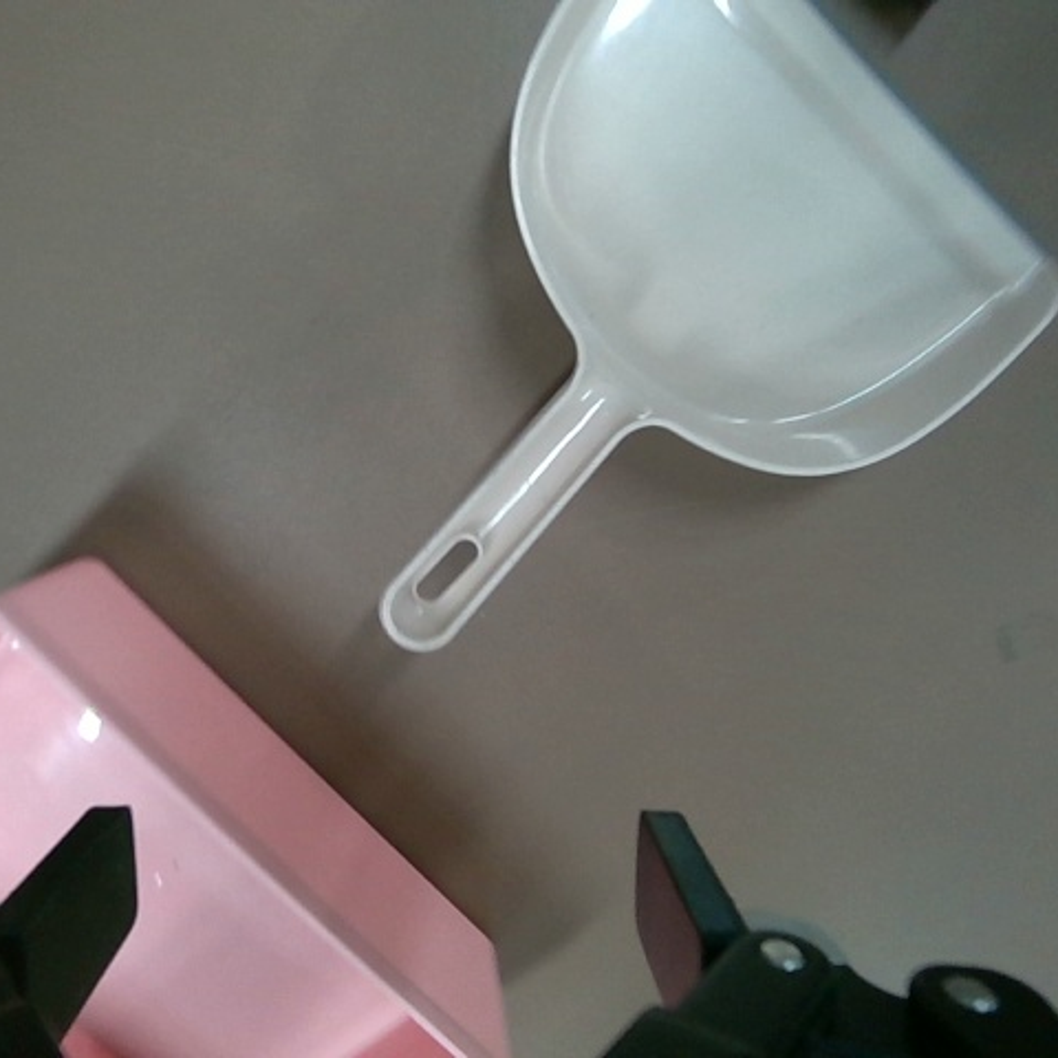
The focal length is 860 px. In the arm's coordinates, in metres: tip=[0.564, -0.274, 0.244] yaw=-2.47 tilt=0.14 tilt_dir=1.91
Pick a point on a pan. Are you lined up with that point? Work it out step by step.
Pan: pixel (787, 285)
Going straight down, the gripper lands at: (431, 603)
Error right in the picture ≈ 0.153 m
Error up in the picture ≈ 0.119 m
Picture right, in the arm's axes = (cos(yaw), sin(yaw)) = (cos(-2.47), sin(-2.47)) = (-0.783, -0.622)
Picture up, in the arm's axes = (-sin(yaw), cos(yaw)) = (0.622, -0.783)
Move = error right · picture right + error up · picture up = 0.153 · (-0.783, -0.622) + 0.119 · (0.622, -0.783) = (-0.046, -0.188) m
Goal = tip + move = (0.564, -0.274) + (-0.046, -0.188) = (0.518, -0.462) m
Distance to move = √((-0.046)² + (-0.188)²) = 0.194 m
Lined up (within 0.02 m)? 0.194 ≥ 0.02, so no
